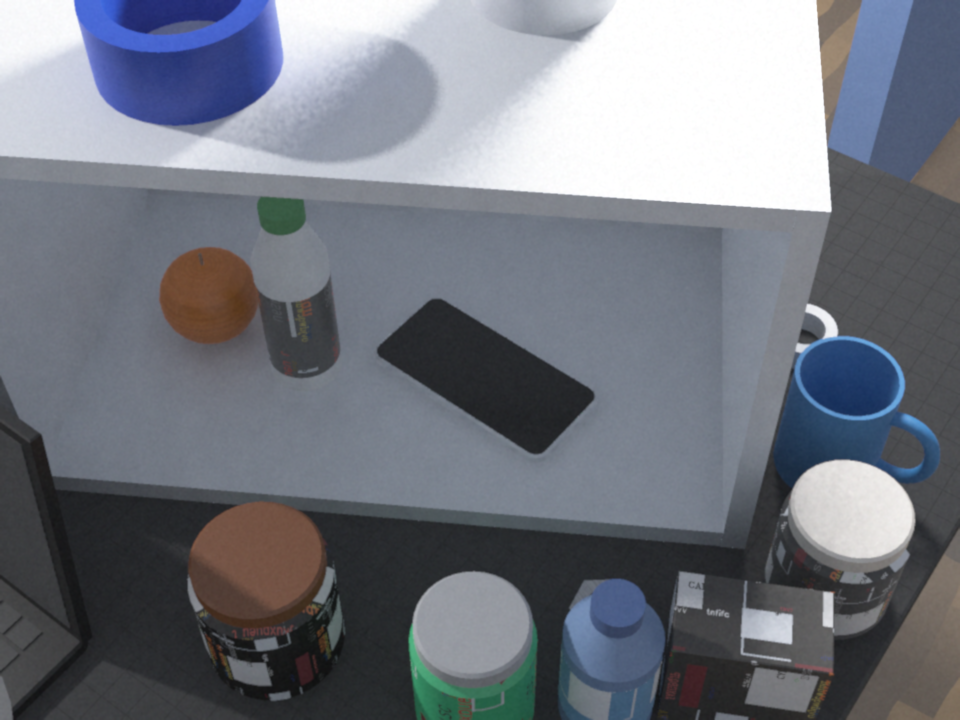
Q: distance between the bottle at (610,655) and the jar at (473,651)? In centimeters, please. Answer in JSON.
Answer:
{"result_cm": 7.6}
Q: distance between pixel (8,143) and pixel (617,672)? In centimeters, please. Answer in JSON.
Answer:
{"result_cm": 43.3}
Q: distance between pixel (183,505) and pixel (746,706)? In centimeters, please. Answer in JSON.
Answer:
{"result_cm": 39.7}
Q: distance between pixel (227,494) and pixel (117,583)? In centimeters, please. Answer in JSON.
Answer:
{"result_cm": 9.2}
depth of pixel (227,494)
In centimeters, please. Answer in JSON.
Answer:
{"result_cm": 94.8}
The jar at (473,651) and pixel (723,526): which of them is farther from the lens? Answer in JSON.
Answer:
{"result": "pixel (723,526)"}
